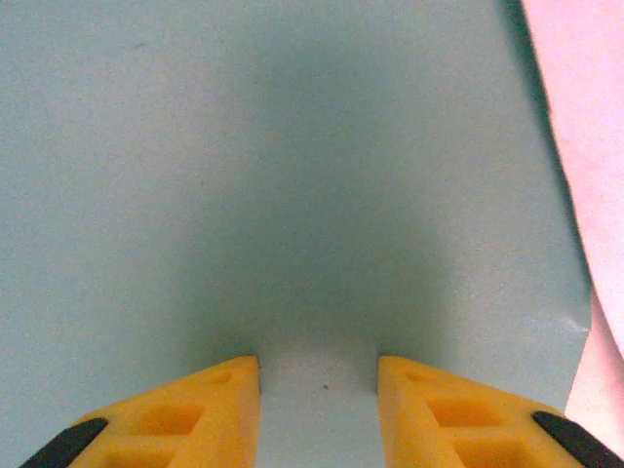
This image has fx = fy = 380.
the folder seen at x=292, y=175 depth value	8 centimeters
the spot at x=580, y=262 depth	9 centimeters
d(the spot at x=390, y=201, the spot at x=238, y=133)	3 centimeters
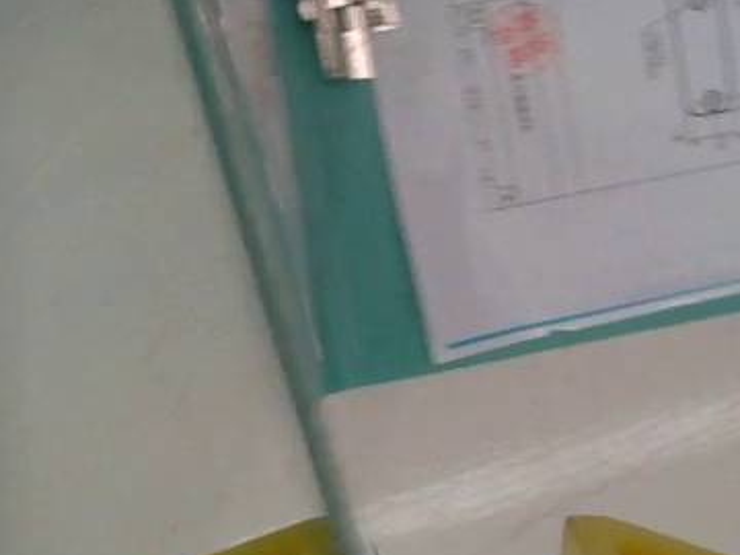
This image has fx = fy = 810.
the spot at x=167, y=220 depth value	28 centimeters
the spot at x=354, y=391 depth	28 centimeters
d(the spot at x=163, y=303, the spot at x=687, y=414)	19 centimeters
